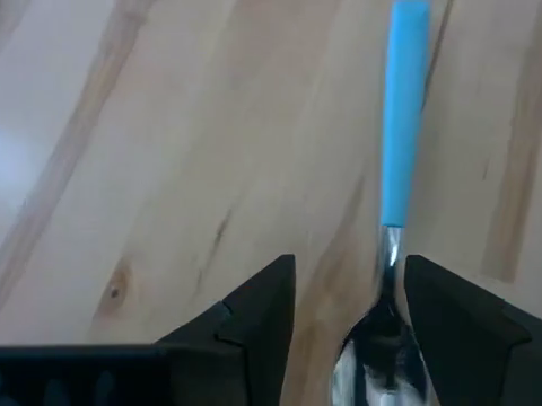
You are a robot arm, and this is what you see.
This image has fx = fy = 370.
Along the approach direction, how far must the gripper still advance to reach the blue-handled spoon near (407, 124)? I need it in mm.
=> 35
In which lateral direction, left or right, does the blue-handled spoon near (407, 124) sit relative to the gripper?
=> right
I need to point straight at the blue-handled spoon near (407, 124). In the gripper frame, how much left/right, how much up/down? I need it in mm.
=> right 21, then up 38
